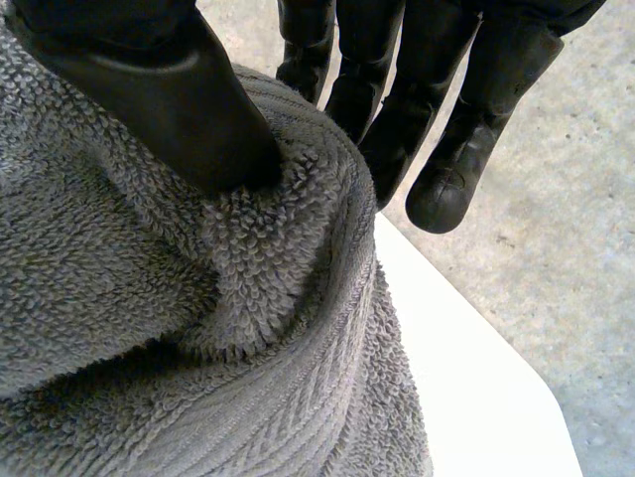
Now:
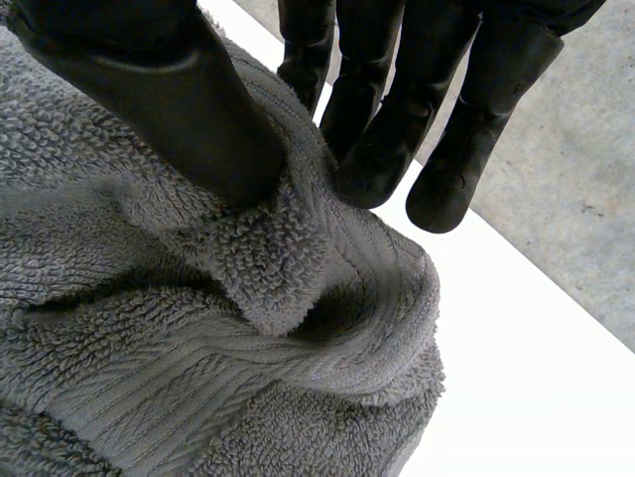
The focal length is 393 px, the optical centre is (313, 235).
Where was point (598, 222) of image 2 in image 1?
[510, 252]
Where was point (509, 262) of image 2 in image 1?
[432, 286]
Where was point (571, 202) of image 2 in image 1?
[488, 232]
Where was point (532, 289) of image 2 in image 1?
[450, 312]
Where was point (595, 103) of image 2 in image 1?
[510, 145]
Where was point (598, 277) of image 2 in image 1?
[509, 302]
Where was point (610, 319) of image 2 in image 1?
[518, 341]
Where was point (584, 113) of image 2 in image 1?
[501, 153]
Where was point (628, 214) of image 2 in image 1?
[535, 246]
